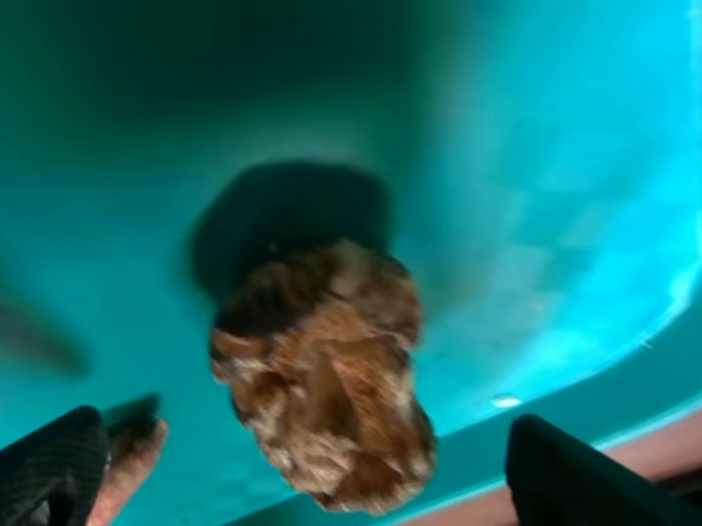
Sideways move to line up with the teal tray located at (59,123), please. Left by 1.3 inches
